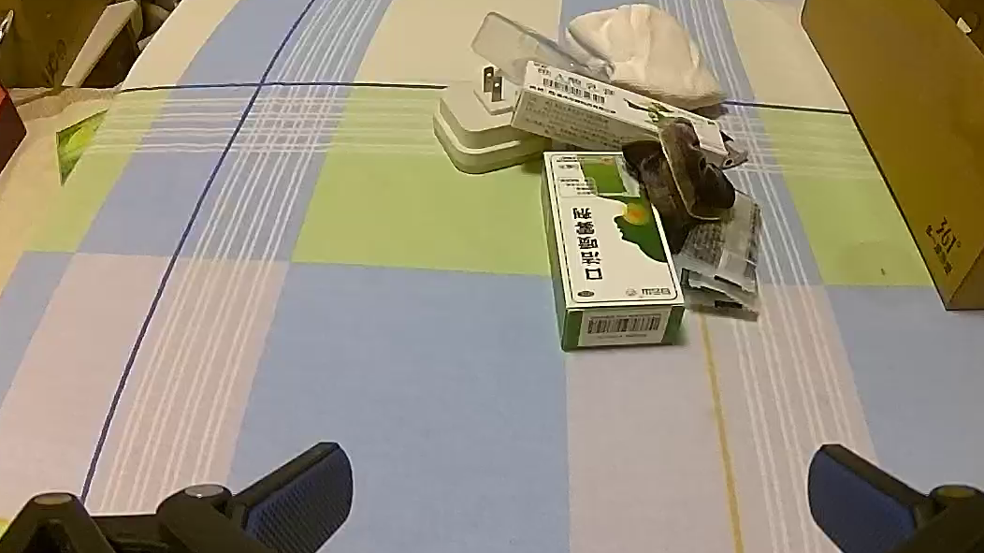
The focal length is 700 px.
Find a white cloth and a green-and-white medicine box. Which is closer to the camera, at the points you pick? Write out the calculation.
White cloth: at (647, 52), depth ≈ 45.3 cm
Green-and-white medicine box: at (615, 255), depth ≈ 33.7 cm
Comparison: 33.7 < 45.3
Answer: green-and-white medicine box
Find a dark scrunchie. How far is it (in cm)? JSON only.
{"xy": [680, 176], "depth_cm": 34.6}
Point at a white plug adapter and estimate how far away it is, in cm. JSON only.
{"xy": [479, 127], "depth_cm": 40.6}
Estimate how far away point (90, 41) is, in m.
1.086
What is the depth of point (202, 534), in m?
0.079
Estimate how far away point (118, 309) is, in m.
0.320
